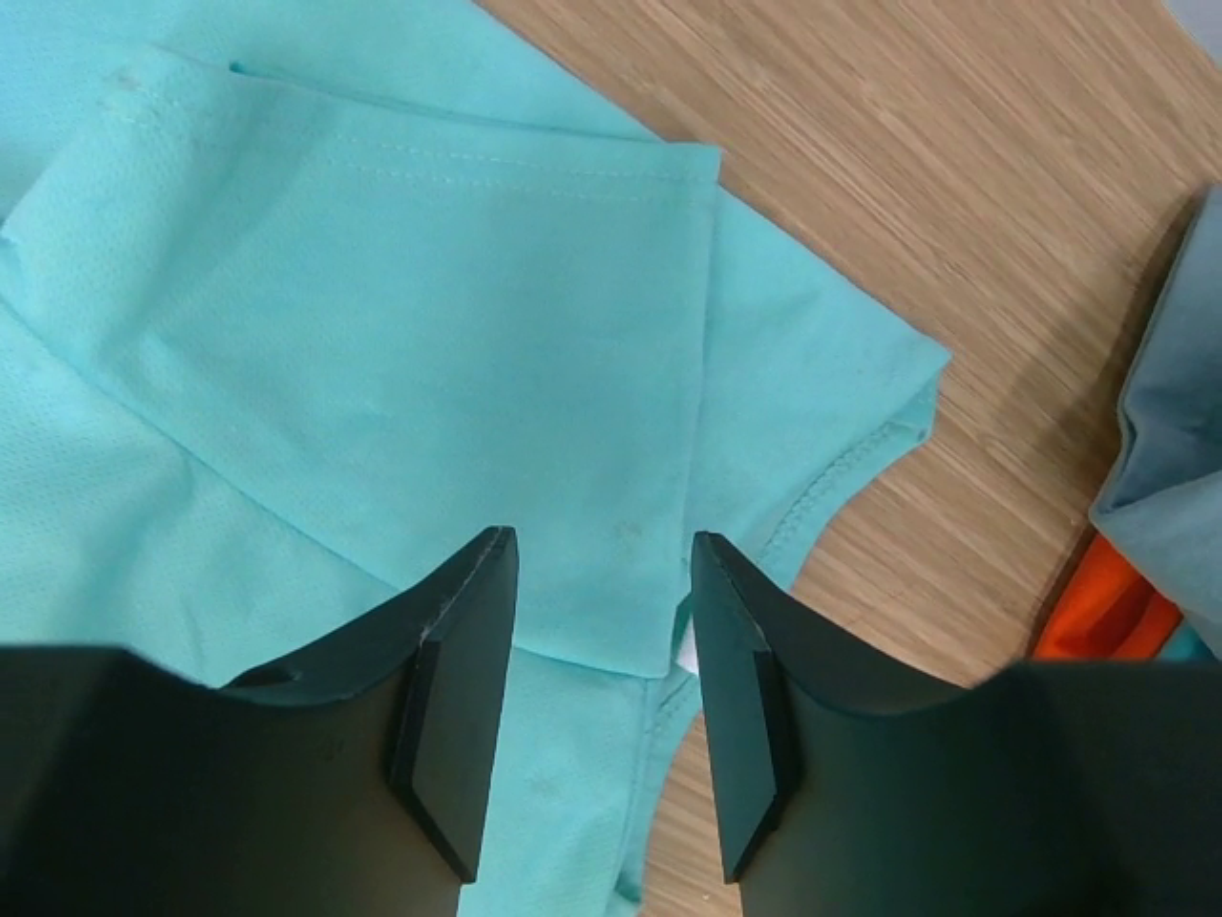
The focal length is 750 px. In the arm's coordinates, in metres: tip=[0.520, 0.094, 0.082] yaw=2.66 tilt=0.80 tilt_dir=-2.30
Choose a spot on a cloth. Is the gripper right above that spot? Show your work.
Cloth: pixel (363, 295)
Going straight down, the gripper lands at: (551, 500)
Gap right in the image ≈ -0.047 m
Gap up in the image ≈ 0.054 m
Image right, in the arm's axes = (cos(yaw), sin(yaw)) = (cos(2.66), sin(2.66)) = (-0.886, 0.463)
Image up, in the arm's axes = (-sin(yaw), cos(yaw)) = (-0.463, -0.886)
Move = gap right × image right + gap up × image up = -0.047 × (-0.886, 0.463) + 0.054 × (-0.463, -0.886) = (0.017, -0.070) m
New position = tip + move = (0.520, 0.094) + (0.017, -0.070) = (0.537, 0.024) m
Length of the move = √(0.017² + (-0.070)²) = 0.072 m
Lined up (within 0.02 m)? 0.072 ≥ 0.02, so no
